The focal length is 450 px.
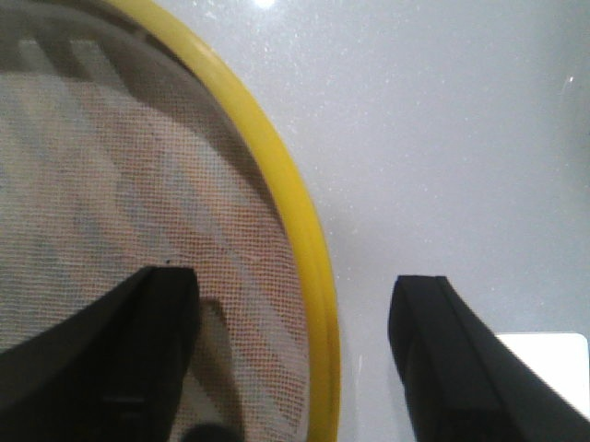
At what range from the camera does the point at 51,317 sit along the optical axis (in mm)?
151

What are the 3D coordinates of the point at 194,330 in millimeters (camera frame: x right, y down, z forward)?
(-24, 31, 109)

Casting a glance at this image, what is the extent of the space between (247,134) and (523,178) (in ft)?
0.349

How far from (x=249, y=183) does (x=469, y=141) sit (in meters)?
0.083

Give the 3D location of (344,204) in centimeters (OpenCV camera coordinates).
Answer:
(1.8, 0.2, 16.7)

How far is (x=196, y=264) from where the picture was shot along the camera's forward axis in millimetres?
145

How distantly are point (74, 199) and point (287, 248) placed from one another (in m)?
0.072

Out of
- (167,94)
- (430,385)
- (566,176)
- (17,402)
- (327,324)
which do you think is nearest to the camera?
(17,402)

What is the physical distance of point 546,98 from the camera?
165 millimetres

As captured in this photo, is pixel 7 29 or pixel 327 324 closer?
pixel 327 324

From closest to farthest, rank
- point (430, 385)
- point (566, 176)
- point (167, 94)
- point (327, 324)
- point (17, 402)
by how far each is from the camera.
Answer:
point (17, 402)
point (430, 385)
point (327, 324)
point (167, 94)
point (566, 176)

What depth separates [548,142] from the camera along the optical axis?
164 mm

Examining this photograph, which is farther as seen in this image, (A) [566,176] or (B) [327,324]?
(A) [566,176]

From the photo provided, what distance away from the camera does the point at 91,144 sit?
148 mm

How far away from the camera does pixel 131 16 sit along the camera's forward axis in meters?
0.120

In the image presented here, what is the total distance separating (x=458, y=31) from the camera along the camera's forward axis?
169 millimetres

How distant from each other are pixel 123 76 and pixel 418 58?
104 mm

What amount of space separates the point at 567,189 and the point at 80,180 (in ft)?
0.550

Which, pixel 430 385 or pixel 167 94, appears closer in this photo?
pixel 430 385

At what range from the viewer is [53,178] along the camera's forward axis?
0.149 metres

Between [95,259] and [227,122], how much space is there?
63 millimetres

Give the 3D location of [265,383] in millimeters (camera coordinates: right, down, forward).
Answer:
(-10, 57, 142)

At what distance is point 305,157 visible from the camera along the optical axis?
0.553ft
